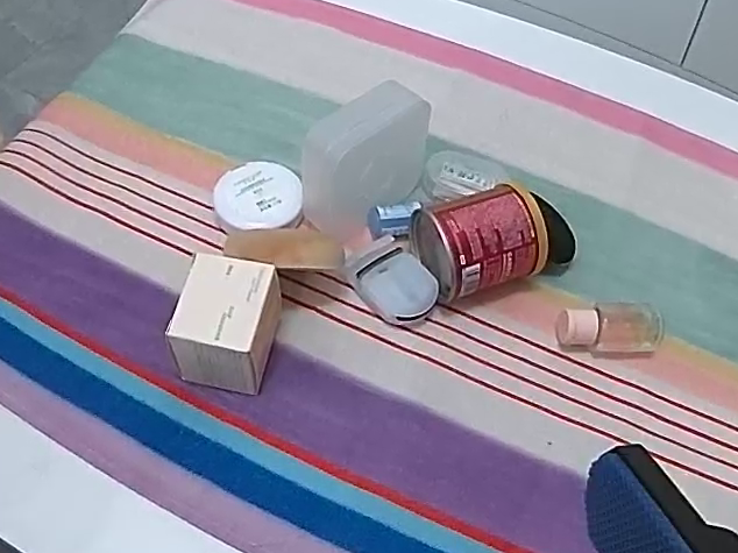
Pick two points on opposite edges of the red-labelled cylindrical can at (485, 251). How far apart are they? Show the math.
True size ~ 5.2 cm
Opposite edges: (467, 196), (497, 285)
Size in the image = sqrt((497 - 467)**2 + (285 - 196)**2) = 94 px
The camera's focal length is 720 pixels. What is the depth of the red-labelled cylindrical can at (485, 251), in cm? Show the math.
Distance = focal length * true size / size in the image = 720 * 5.2 / 94 = 39.8 cm
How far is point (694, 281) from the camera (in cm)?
41.5
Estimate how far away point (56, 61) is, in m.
1.296
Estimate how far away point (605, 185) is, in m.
0.465
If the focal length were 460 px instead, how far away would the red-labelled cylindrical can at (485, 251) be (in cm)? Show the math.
Distance = focal length * true size / size in the image = 460 * 5.2 / 94 = 25.4 cm
